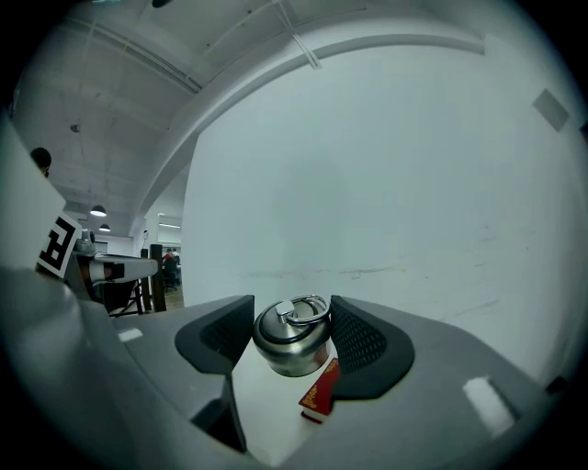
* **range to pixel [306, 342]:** 71 millimetres
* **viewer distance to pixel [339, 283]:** 334 millimetres
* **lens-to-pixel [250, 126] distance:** 572 millimetres
